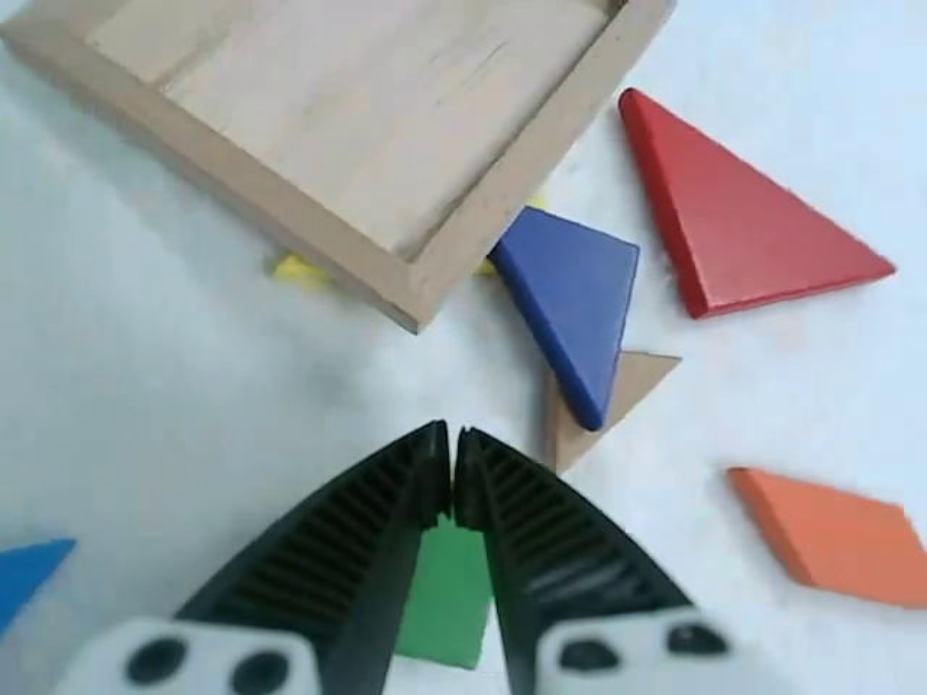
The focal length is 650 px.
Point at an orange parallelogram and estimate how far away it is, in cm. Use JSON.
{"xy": [833, 537], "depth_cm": 16.5}
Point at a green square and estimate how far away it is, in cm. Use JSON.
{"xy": [451, 597], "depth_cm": 13.8}
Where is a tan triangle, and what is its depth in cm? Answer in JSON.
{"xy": [616, 396], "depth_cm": 16.0}
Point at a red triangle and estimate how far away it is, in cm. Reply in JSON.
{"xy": [739, 210], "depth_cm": 18.1}
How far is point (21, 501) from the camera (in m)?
0.131
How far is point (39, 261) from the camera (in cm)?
14.3
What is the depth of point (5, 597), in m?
0.122
